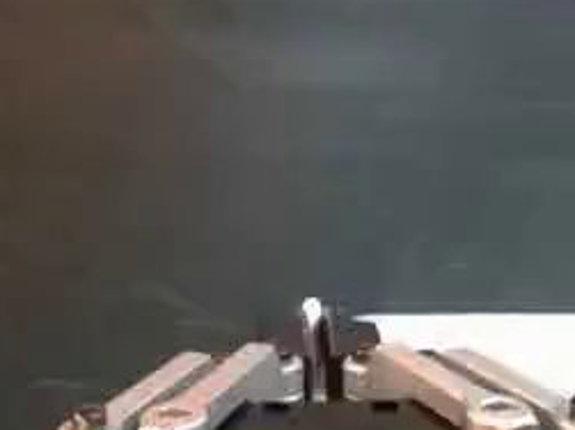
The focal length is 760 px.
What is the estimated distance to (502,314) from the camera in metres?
0.250

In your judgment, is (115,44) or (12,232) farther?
(115,44)

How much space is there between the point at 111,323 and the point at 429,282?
10.4cm

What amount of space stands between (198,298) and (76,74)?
0.381 feet

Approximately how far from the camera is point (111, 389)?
21.5 cm

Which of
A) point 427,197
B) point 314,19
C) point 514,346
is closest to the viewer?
point 514,346

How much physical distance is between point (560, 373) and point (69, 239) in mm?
160

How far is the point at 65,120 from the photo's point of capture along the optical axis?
281 mm

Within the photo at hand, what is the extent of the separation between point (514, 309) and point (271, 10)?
0.176m

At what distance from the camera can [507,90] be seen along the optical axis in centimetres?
32.9

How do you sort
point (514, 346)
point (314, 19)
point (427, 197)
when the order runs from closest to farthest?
point (514, 346)
point (427, 197)
point (314, 19)

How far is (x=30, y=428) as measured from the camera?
205mm

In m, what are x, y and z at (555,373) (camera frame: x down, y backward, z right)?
(0.049, -0.238, 0.083)

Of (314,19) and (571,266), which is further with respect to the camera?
(314,19)

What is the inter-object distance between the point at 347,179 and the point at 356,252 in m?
0.034

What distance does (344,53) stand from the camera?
330 mm

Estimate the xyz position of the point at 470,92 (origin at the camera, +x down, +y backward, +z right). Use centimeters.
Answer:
(-5.3, -32.4, 7.9)

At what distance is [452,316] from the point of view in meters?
0.247

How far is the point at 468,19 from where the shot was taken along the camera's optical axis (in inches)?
14.24

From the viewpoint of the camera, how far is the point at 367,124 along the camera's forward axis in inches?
11.88

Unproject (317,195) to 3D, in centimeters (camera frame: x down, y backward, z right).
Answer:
(-0.7, -27.3, 1.1)

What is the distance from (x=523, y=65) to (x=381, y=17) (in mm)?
69
